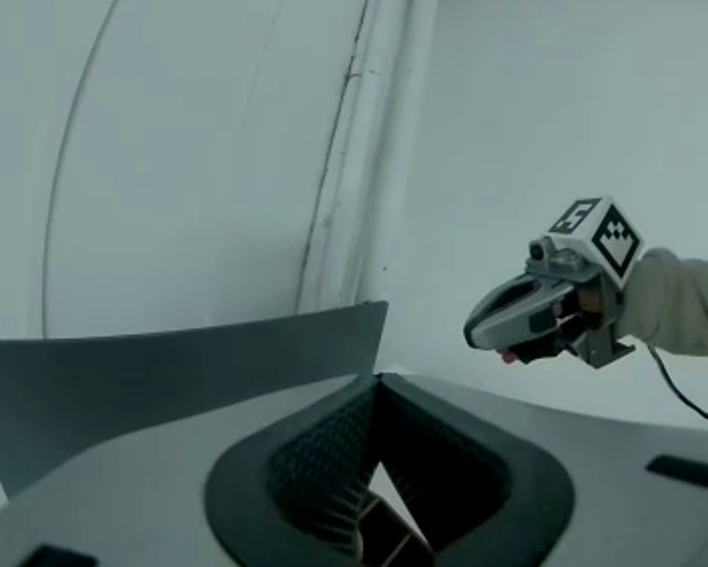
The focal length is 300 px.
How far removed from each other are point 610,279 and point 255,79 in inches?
24.10

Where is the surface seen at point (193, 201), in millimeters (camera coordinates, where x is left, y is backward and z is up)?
(269, -463, 130)

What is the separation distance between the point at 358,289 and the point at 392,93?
0.596 m

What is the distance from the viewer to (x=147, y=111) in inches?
13.86

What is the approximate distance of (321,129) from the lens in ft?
2.116

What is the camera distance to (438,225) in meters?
0.989

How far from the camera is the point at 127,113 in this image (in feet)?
1.088

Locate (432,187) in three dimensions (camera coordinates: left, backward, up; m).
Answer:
(-0.271, -0.989, 0.332)

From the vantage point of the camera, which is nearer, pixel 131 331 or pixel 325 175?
pixel 131 331

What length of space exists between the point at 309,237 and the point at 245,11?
1.619 feet

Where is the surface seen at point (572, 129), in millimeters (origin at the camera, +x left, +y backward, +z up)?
(-721, -768, 490)

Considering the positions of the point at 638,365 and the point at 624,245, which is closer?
the point at 624,245

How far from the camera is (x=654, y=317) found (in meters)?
0.222

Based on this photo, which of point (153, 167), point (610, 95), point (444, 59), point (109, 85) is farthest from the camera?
point (444, 59)

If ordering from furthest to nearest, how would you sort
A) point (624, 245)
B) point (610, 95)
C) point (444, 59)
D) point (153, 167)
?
point (444, 59) → point (610, 95) → point (153, 167) → point (624, 245)

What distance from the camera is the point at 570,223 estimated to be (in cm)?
25.6

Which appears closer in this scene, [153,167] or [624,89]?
[153,167]

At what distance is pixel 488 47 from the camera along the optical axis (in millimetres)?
853

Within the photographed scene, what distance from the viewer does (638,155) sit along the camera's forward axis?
0.678 meters

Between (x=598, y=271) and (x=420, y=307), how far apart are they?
0.816m

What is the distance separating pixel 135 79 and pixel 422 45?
82.5cm

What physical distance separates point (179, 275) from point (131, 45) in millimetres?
364

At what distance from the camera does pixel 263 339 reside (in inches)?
20.54
